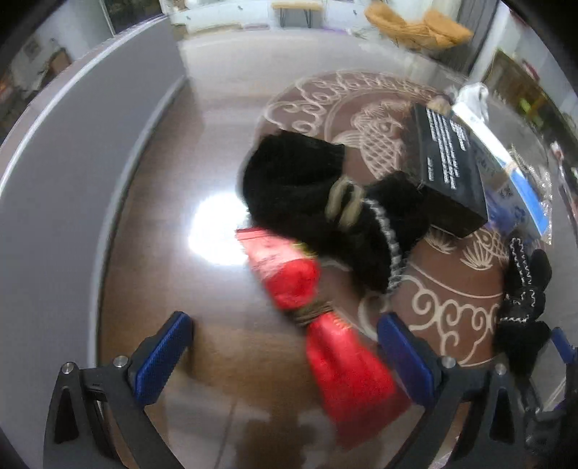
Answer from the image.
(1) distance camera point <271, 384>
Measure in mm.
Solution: 105mm
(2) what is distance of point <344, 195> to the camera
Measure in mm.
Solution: 110mm
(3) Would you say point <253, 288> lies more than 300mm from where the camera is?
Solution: no
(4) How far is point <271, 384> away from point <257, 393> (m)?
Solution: 0.010m
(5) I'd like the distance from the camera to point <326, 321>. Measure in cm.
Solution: 10.3cm
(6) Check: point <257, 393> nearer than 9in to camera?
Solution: yes
